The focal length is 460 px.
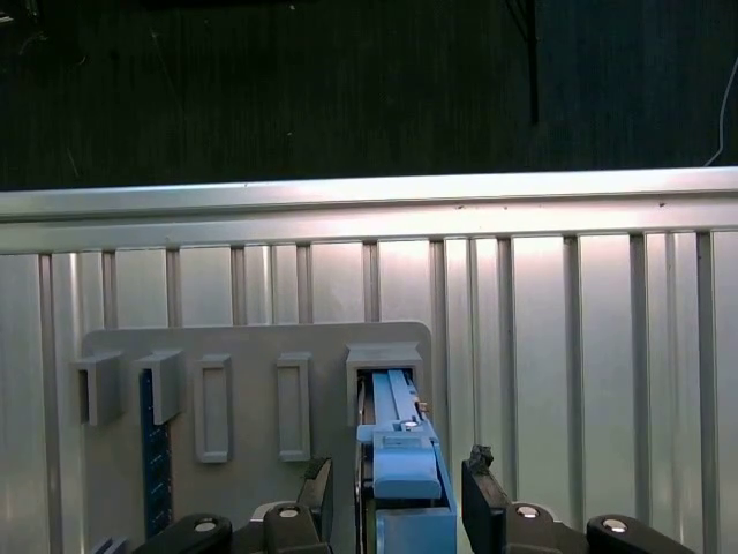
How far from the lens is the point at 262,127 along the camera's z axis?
1.07 meters

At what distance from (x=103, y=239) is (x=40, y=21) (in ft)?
3.72

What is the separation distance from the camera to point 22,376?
27.3 cm

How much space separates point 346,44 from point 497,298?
98.6cm

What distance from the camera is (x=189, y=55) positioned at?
1.07 m

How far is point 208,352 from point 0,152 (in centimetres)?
120.1

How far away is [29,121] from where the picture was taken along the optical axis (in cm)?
108.8

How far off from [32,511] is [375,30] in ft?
3.60

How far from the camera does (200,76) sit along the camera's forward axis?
1.07 meters

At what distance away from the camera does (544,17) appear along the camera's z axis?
42.16 inches

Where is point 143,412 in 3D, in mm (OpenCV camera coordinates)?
(-119, 69, 238)

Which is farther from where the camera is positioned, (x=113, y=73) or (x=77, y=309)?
(x=113, y=73)

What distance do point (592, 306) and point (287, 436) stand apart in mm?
193

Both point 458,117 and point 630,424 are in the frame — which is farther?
point 458,117

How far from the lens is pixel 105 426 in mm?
266

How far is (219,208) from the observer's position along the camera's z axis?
270 mm

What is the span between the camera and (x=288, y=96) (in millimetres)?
1069

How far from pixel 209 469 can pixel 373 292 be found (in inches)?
5.53

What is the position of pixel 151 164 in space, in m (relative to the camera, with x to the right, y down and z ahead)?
(-0.519, -0.280, 1.080)

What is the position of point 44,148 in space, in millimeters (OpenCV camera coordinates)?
(-784, -323, 1088)
